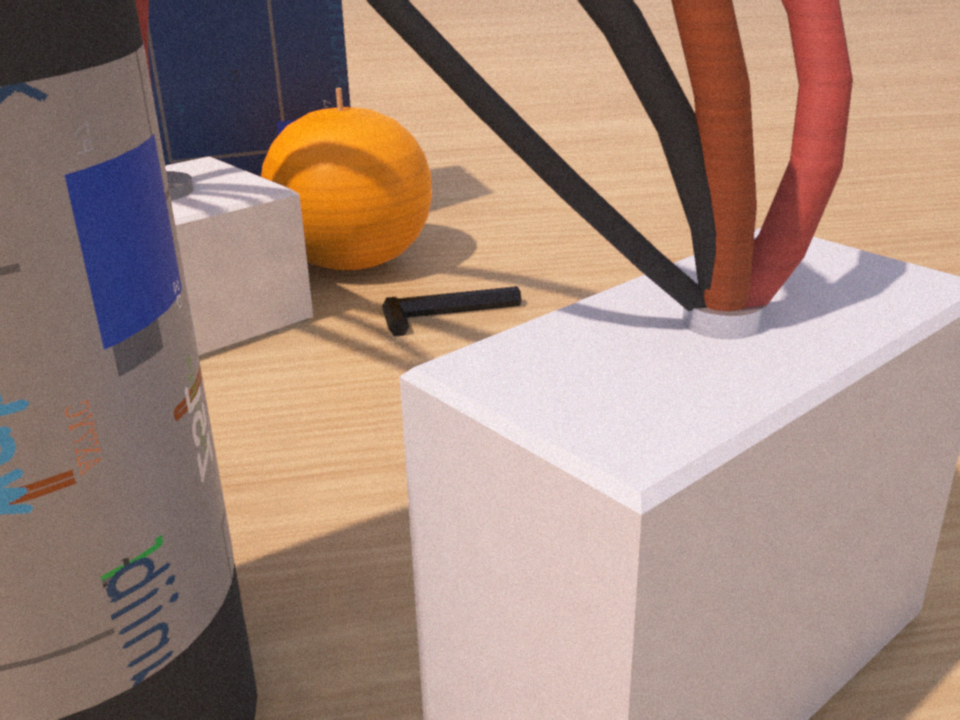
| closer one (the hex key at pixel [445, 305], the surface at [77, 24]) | surface at [77, 24] |
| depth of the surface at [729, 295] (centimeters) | 18.1 |
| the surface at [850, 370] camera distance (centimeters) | 17.2 |
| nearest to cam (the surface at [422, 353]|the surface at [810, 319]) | surface at [810, 319] |
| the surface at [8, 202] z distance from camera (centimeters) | 13.6 |
